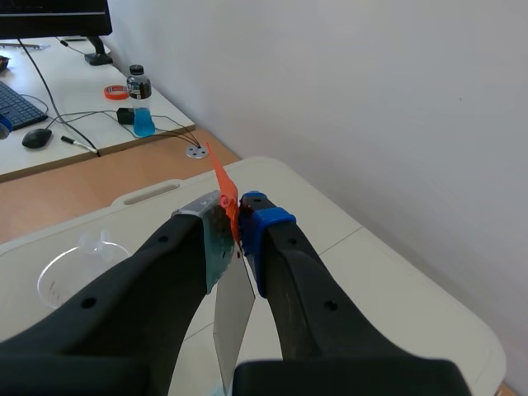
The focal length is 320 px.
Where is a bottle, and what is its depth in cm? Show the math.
Location: (138, 82)
Endpoints: (136, 64), (146, 136)
Size in the image = √((146 − 136)² + (136 − 64)²) = 73 px
Actual size ≈ 22.3 cm
Depth = focal length × actual size ÷ size in the image = 320 × 22.3 ÷ 73 = 97.8 cm
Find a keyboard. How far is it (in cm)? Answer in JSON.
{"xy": [22, 115], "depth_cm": 102.7}
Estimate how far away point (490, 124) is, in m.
0.489
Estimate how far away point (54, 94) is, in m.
1.175
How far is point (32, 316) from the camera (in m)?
0.383
